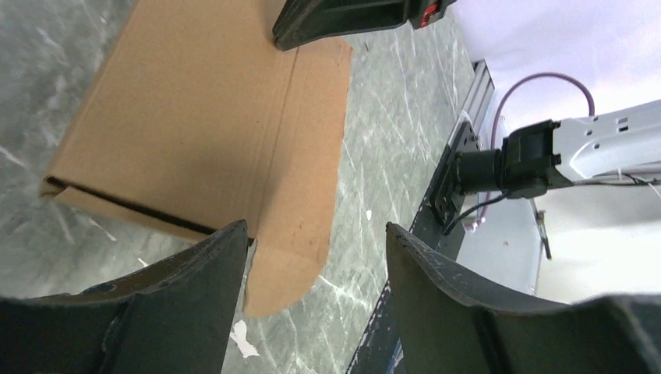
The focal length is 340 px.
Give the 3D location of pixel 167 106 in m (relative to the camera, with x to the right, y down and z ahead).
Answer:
(-0.078, -0.040, 0.161)

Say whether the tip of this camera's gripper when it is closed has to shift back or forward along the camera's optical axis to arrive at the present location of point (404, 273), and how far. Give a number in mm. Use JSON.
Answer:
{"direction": "back", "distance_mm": 38}

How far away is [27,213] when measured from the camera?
162 millimetres

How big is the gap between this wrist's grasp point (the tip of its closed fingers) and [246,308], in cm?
6.6

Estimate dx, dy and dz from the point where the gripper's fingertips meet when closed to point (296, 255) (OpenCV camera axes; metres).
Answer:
(-0.013, 0.021, 0.045)

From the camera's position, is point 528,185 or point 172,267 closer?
point 172,267

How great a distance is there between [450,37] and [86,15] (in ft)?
1.72

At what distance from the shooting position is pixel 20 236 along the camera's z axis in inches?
6.27

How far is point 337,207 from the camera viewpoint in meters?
0.32

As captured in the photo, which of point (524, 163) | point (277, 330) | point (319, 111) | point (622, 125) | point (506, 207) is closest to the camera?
point (319, 111)

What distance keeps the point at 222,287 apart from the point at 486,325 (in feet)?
0.29

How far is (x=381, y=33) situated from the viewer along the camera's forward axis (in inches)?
15.81

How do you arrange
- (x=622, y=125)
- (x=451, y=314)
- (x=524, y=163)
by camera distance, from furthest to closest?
(x=524, y=163) → (x=622, y=125) → (x=451, y=314)

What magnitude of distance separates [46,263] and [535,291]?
1015 millimetres

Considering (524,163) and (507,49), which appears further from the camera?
(507,49)

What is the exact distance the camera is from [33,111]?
0.17m

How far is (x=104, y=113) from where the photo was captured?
14.3 centimetres

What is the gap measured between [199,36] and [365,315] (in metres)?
0.29

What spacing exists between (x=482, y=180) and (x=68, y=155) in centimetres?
46.8

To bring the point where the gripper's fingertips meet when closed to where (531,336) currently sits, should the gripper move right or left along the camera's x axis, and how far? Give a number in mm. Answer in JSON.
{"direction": "right", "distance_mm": 35}

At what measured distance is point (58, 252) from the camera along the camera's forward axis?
0.17 m

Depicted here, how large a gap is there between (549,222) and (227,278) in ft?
3.70

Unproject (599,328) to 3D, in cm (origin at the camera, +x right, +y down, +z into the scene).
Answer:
(3.0, 1.5, 3.6)

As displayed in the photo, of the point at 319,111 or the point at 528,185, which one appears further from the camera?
the point at 528,185

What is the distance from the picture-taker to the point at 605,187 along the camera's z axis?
89.4 cm

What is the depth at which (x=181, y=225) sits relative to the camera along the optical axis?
15.9 centimetres

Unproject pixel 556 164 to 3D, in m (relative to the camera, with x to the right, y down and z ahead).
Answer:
(0.264, -0.029, 0.387)
